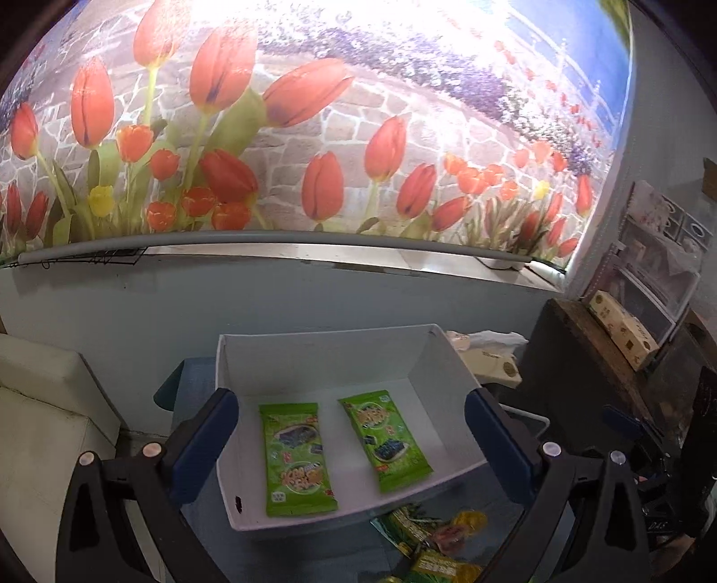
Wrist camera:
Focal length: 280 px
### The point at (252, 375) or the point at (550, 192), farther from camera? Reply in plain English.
From the camera's viewpoint, the farther of the point at (252, 375) and the point at (550, 192) is the point at (550, 192).

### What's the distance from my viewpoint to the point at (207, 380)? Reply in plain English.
The distance from the camera to the point at (207, 380) is 0.362 m.

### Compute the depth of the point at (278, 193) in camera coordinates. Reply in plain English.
The point at (278, 193) has a depth from the camera of 0.339 m.

